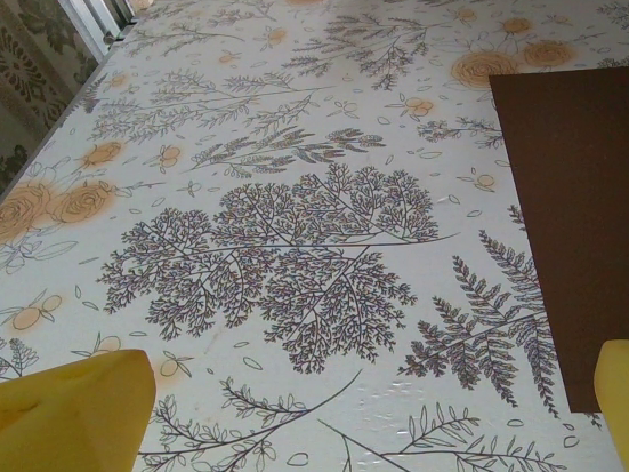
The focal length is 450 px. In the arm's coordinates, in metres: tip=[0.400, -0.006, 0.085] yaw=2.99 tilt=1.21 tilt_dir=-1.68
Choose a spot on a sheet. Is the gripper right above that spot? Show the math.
Sheet: pixel (618, 228)
Spot straight below the gripper: (396, 455)
Error right in the picture ≈ 0.098 m
Error up in the picture ≈ 0.083 m
Picture right, in the arm's axes = (cos(yaw), sin(yaw)) = (cos(2.99), sin(2.99)) = (-0.989, 0.151)
Picture up, in the arm's axes = (-sin(yaw), cos(yaw)) = (-0.151, -0.989)
Move = error right * picture right + error up * picture up = 0.098 * (-0.989, 0.151) + 0.083 * (-0.151, -0.989) = (-0.109, -0.067) m
Goal = tip + move = (0.400, -0.006) + (-0.109, -0.067) = (0.291, -0.073) m
Length of the move = sqrt((-0.109)^2 + (-0.067)^2) = 0.128 m
Lined up (within 0.02 m)? 0.128 >= 0.02, so no
